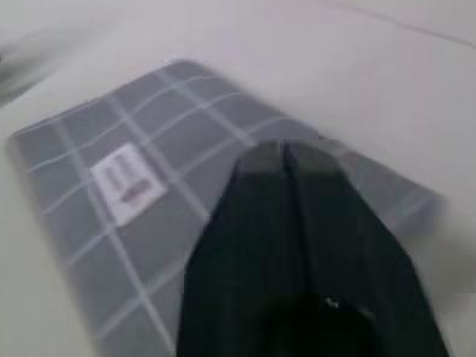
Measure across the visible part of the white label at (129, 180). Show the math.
Physical size: about 2.5 cm
Opposite edges: (105, 198), (148, 167)
Apparent size = sqrt((148 - 105)^2 + (198 - 167)^2) = 53 px
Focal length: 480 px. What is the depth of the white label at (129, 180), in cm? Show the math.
Depth = focal length * physical size / apparent size = 480 * 2.5 / 53 = 22.6 cm
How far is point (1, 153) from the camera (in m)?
0.286
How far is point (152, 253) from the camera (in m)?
0.190
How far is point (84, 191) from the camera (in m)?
0.231
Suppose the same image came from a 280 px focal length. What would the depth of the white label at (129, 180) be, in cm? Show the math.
Depth = focal length * physical size / apparent size = 280 * 2.5 / 53 = 13.2 cm
